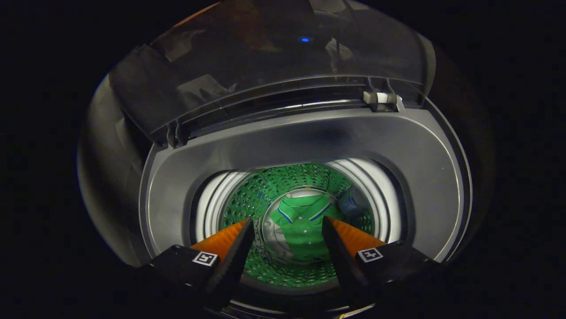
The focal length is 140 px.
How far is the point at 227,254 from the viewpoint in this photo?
0.248 ft

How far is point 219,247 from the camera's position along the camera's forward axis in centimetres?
8.4

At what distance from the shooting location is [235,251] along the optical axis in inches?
3.23

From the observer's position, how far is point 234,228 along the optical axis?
0.124 m

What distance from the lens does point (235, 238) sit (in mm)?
103
